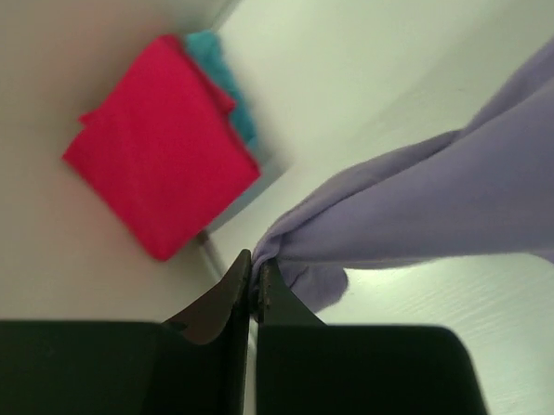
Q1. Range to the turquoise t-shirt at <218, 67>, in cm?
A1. About 50.7cm.

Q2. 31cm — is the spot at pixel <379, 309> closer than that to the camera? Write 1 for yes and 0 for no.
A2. 0

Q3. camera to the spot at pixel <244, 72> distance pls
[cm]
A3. About 49.9cm.

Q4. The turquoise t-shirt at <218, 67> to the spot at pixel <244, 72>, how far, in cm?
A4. About 3.8cm.

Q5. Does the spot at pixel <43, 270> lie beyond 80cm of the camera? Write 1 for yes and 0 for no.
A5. 0

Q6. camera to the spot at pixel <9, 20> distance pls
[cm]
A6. About 37.7cm.

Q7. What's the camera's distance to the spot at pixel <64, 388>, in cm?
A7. About 3.0cm.

